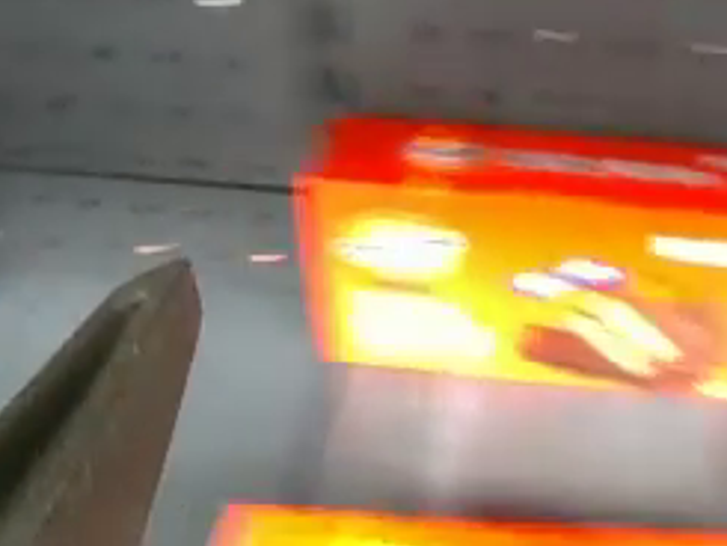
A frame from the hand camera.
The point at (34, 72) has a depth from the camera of 0.417 meters.
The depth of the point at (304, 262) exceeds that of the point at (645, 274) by 0.083 meters.
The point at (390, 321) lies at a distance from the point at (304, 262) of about 0.062 meters.
